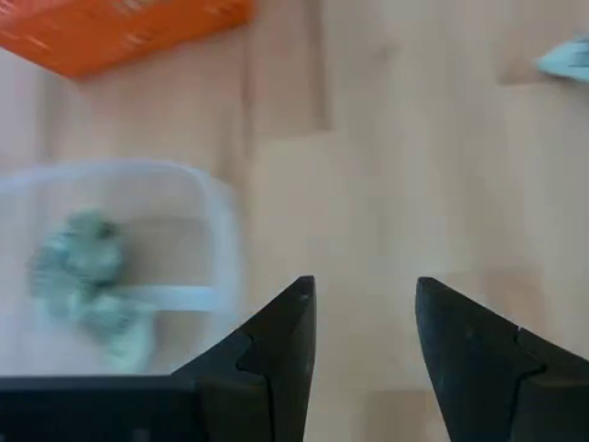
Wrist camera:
How far must I translate sideways so my jaws align with the orange basket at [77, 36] (millimeters)?
=> The off-center distance of the orange basket from the gripper centerline is 147 millimeters to the left.
Does the robot need to move its hand up or down, as its camera sees things, to point at the orange basket?
=> For pointing at the orange basket, the required shift in the wrist image is up.
fingertips to the orange basket, forward component along the approach axis only (millimeters)?
=> Along where the gripper points, the separation between its tips and the orange basket is 136 millimeters.
